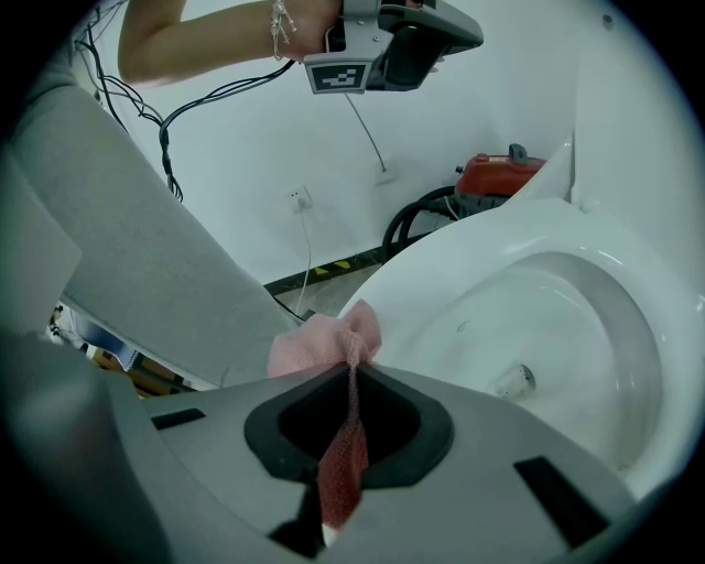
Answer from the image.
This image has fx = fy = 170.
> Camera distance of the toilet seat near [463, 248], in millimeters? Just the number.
146
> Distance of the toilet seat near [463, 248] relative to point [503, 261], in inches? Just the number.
1.7
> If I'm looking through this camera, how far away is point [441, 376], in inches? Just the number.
7.9
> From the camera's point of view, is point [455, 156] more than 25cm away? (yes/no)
yes
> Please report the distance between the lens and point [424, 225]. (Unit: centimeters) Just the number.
65.3
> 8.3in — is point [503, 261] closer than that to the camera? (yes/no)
yes
